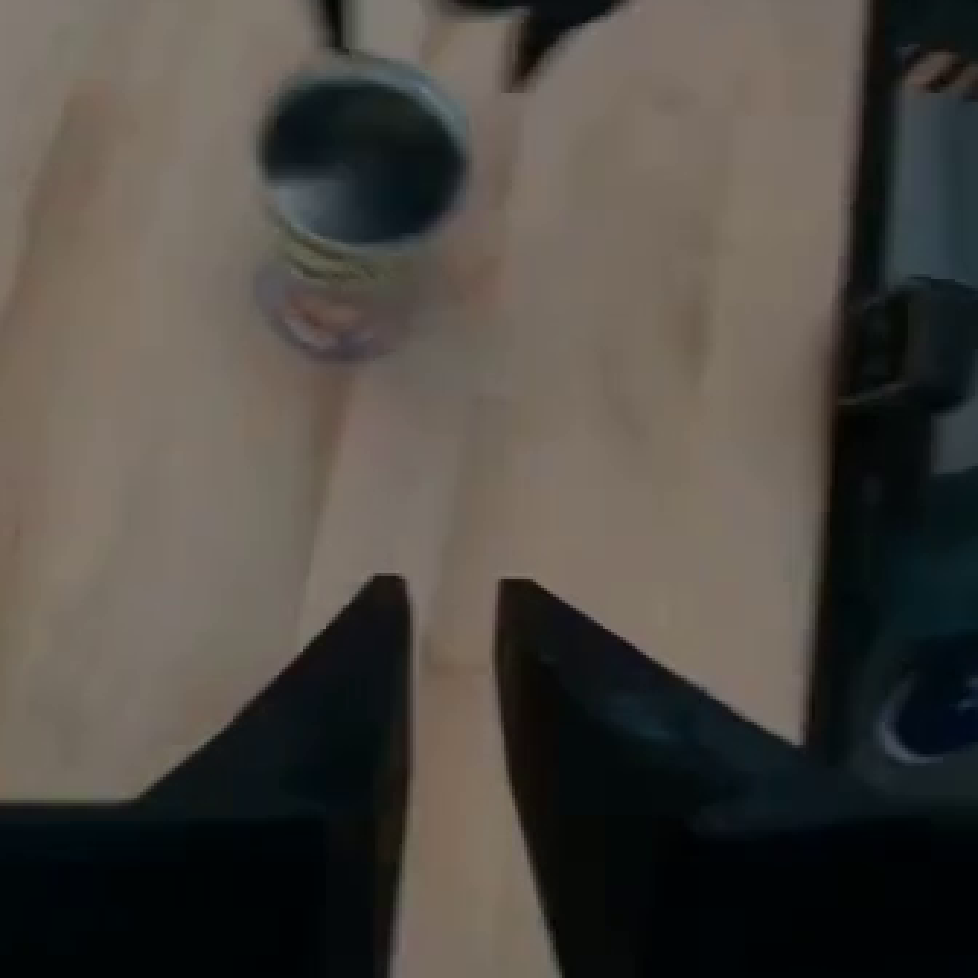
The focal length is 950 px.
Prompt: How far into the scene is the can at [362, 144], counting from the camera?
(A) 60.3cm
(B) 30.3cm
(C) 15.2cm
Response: (B)

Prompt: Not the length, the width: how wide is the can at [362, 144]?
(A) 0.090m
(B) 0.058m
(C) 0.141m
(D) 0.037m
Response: (B)

